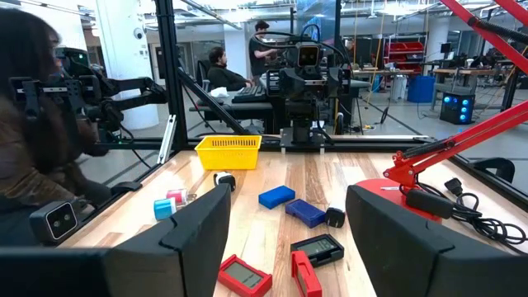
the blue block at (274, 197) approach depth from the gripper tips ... 32.9 centimeters
